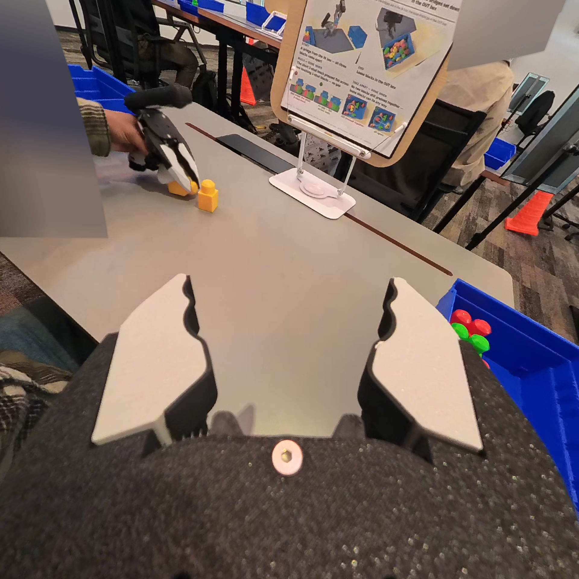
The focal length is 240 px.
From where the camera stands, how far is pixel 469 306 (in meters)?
0.421

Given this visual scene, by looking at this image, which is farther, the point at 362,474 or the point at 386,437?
the point at 386,437

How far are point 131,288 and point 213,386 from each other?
364 millimetres

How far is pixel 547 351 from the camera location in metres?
0.393

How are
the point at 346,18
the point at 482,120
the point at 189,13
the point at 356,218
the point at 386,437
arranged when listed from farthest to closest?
the point at 189,13, the point at 482,120, the point at 356,218, the point at 346,18, the point at 386,437

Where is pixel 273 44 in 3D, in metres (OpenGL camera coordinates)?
(-0.111, 1.657, -1.645)

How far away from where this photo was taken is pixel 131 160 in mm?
506

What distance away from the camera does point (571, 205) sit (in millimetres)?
3985

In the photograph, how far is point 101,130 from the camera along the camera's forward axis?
421 millimetres

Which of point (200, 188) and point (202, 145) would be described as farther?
point (202, 145)

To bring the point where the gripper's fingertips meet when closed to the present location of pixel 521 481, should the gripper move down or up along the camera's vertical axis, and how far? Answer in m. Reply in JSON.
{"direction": "down", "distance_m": 0.049}

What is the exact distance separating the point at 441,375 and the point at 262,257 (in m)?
0.427

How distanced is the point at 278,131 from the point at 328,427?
135.14 inches

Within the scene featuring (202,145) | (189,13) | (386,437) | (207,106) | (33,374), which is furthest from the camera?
(207,106)

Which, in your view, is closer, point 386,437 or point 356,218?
point 386,437

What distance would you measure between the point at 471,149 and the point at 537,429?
1.106m

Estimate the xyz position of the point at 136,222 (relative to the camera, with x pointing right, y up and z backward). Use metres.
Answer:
(-0.288, 0.127, -0.456)

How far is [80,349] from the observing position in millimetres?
463

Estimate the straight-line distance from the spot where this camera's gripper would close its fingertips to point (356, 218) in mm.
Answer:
578

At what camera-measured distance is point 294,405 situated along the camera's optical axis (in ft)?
1.040

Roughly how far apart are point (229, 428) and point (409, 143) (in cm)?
61.5

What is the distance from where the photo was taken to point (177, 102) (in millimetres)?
426

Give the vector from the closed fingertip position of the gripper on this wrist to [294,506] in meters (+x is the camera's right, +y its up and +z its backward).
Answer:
(0.001, -0.047, 0.101)

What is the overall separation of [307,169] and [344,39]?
33.2 cm

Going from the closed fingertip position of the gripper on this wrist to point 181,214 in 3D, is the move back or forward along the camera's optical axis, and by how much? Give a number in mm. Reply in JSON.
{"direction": "forward", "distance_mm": 357}

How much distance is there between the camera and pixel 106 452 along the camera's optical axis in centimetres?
5.3

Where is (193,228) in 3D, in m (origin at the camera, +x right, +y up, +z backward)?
(-0.191, 0.122, -0.484)
